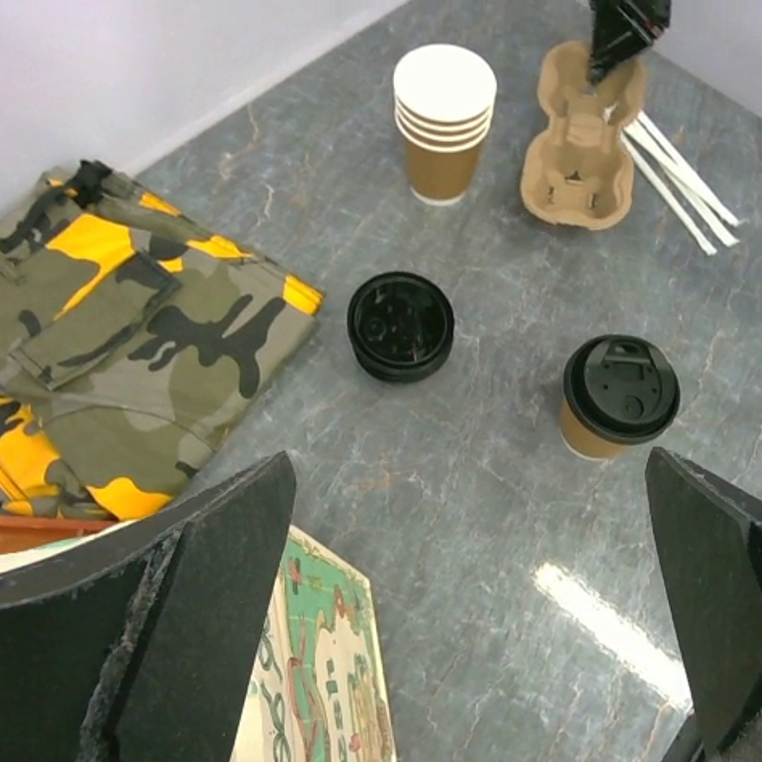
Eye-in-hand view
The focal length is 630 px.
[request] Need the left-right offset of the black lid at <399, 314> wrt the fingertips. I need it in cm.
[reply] 6.3 centimeters to the left
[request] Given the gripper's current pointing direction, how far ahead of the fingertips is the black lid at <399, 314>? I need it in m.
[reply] 0.316 meters
